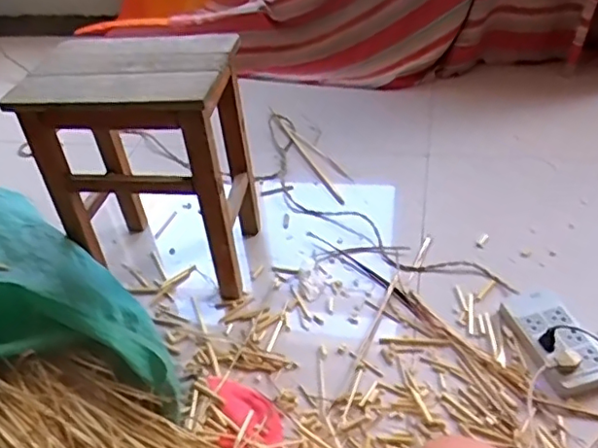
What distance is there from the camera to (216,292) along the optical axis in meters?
1.22

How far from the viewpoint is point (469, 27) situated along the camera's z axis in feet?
5.80

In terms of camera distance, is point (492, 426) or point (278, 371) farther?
point (278, 371)

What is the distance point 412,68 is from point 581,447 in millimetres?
1289

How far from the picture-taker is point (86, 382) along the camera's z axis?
2.983 feet

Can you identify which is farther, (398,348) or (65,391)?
(398,348)

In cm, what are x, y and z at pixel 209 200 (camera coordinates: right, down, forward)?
(-15.7, -4.1, 103.4)

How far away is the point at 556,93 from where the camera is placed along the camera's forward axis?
1945 mm

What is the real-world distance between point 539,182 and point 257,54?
1.05 metres

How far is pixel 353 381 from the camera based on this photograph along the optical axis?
3.329 feet

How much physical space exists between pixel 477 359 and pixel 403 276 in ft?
0.76

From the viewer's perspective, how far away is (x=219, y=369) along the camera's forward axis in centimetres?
105.1

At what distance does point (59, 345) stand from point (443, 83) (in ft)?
4.63

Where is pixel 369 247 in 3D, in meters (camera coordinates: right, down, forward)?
(0.154, 0.051, 1.291)

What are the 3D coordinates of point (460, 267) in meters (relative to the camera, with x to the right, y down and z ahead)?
(0.322, 0.087, 1.195)

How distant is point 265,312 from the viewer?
45.61 inches

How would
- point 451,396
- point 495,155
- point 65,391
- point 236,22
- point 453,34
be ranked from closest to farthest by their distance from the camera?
point 65,391 → point 451,396 → point 495,155 → point 453,34 → point 236,22

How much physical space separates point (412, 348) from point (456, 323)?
0.10 m

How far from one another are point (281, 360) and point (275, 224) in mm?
387

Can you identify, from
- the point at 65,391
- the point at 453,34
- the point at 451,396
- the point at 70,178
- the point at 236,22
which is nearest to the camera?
the point at 65,391

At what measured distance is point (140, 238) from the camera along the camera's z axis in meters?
1.32

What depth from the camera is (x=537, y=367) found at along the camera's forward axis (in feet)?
3.27

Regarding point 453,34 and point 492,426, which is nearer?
point 492,426
